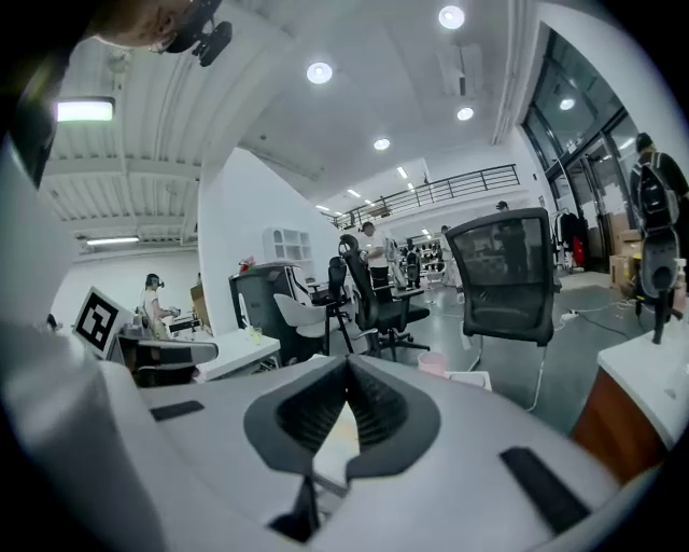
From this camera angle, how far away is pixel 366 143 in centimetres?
480.9

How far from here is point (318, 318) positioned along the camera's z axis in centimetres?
116.6

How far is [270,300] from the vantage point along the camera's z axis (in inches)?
54.48

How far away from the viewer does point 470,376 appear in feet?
1.191

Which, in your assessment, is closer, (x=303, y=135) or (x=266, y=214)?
(x=266, y=214)

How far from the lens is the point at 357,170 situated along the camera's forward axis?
6096 mm

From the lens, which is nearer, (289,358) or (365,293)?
(365,293)

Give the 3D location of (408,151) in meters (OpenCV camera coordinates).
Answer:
(2.252, -4.605, 4.964)

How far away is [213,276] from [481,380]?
6.651ft

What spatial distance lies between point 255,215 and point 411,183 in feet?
19.376

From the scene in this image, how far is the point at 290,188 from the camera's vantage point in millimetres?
3466

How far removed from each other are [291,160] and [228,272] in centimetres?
596.7

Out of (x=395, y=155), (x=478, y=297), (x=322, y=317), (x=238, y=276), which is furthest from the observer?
(x=395, y=155)

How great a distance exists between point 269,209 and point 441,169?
5.817 metres

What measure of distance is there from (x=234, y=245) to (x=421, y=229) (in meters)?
5.672

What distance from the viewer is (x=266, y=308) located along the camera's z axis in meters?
1.358

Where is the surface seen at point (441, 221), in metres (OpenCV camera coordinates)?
(3.270, -1.885, 5.043)

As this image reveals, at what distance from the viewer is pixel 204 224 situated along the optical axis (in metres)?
1.291

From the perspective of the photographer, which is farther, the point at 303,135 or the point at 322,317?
the point at 303,135

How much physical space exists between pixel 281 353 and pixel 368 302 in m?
0.933

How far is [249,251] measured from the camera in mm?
2512

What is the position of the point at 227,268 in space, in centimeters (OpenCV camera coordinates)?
(-126.1, -7.2, 148.5)

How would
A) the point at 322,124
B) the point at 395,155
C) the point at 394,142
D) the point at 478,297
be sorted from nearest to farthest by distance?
the point at 478,297
the point at 322,124
the point at 394,142
the point at 395,155
